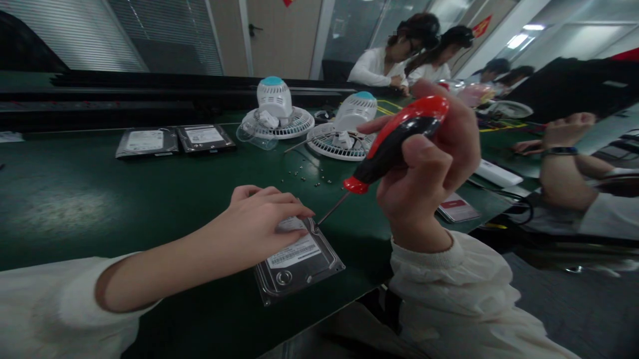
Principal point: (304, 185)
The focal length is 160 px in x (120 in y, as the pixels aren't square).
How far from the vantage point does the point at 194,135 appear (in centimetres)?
37.0

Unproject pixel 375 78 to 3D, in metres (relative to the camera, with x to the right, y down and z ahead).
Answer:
(0.440, -0.885, 0.979)

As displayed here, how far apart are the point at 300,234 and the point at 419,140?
166mm

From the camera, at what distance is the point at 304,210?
0.188 metres

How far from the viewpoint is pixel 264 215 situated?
0.144 metres

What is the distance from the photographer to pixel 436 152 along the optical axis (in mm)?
93

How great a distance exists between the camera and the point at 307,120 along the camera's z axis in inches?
18.19

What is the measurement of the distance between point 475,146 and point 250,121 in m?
0.478

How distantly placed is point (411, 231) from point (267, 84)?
18.87 inches

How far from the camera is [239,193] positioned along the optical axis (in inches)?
7.39

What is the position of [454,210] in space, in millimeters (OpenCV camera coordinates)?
(287, 62, 302)

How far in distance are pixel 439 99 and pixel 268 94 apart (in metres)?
0.386

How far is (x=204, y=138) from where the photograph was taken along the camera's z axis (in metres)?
0.368

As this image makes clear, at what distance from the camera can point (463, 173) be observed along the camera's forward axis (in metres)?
0.109

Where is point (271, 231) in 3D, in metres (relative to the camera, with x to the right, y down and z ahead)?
(-0.031, 0.057, 0.147)

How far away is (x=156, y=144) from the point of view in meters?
0.334
